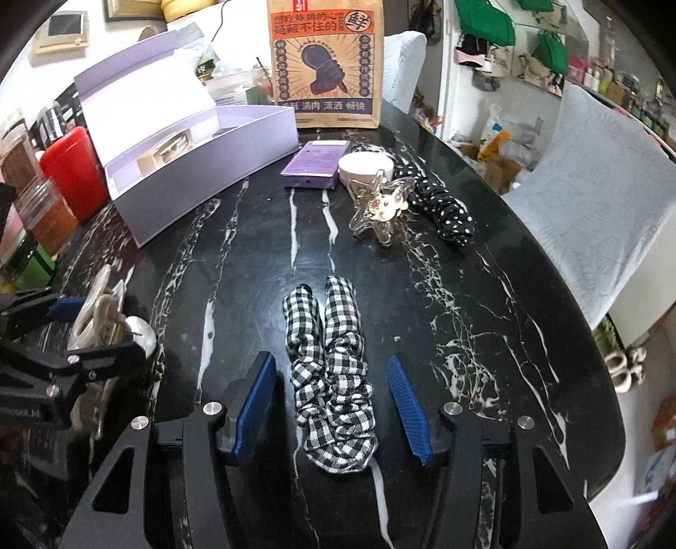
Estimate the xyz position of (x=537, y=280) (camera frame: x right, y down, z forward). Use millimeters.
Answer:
(156, -6, 154)

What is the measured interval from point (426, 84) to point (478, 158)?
819 mm

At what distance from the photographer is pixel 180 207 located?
218mm

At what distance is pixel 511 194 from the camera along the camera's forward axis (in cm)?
60.4

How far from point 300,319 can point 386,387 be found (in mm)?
54

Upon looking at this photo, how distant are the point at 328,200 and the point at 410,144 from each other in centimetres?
17.5

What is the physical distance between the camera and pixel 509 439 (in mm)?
57

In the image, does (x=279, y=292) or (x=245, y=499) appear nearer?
(x=245, y=499)

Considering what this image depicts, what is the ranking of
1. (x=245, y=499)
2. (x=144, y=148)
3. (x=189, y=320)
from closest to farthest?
(x=245, y=499) < (x=189, y=320) < (x=144, y=148)

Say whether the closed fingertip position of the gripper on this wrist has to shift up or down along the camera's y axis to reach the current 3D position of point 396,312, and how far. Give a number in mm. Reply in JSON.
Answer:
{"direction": "up", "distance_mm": 23}

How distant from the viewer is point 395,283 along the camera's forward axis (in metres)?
0.159

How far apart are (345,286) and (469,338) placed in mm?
78

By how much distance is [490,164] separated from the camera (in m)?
1.435

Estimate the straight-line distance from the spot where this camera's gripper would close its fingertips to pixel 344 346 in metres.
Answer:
0.015

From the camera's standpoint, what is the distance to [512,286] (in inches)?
5.98

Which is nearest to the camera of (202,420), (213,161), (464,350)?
(202,420)

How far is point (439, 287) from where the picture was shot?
0.156 meters

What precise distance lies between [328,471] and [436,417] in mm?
61

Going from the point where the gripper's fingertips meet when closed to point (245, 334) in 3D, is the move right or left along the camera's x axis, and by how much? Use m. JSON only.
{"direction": "left", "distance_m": 0.052}

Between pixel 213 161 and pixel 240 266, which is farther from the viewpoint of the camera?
pixel 213 161

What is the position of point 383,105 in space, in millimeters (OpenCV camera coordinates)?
(108, -386, 444)

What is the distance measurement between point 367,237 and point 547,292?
0.147 meters

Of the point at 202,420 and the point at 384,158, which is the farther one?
the point at 384,158

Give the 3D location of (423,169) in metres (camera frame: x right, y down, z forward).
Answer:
(0.098, -0.129, 0.250)

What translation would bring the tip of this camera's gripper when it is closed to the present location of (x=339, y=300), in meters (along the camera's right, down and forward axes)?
(0.002, -0.030, 0.005)

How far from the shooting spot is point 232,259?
0.182 metres

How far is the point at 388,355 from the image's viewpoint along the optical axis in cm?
13.1
